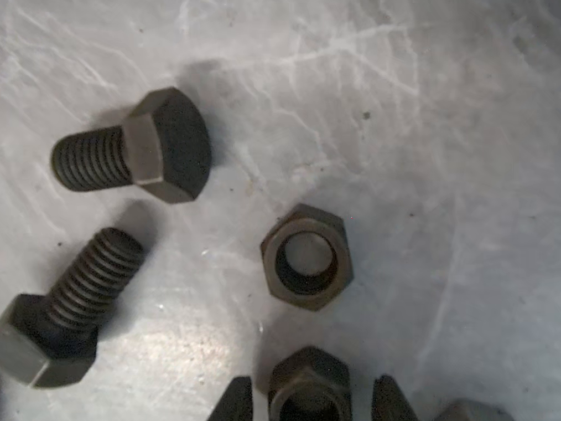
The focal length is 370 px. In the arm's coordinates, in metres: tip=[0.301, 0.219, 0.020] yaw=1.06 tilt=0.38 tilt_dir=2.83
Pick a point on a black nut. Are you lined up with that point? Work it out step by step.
Black nut: pixel (311, 408)
Where the gripper would land: (308, 392)
Error right in the image ≈ 0.000 m
Error up in the image ≈ -0.004 m
Image right, in the arm's axes = (cos(yaw), sin(yaw)) = (cos(1.06), sin(1.06)) = (0.489, 0.872)
Image up, in the arm's axes = (-sin(yaw), cos(yaw)) = (-0.872, 0.489)
Move = error right × image right + error up × image up = 0.000 × (0.489, 0.872) + (-0.004) × (-0.872, 0.489) = (0.003, -0.002) m
Goal = tip + move = (0.301, 0.219) + (0.003, -0.002) = (0.304, 0.217) m
Distance to move = √(0.003² + (-0.002)²) = 0.004 m
Lined up (within 0.02 m)? 0.004 < 0.02, so yes
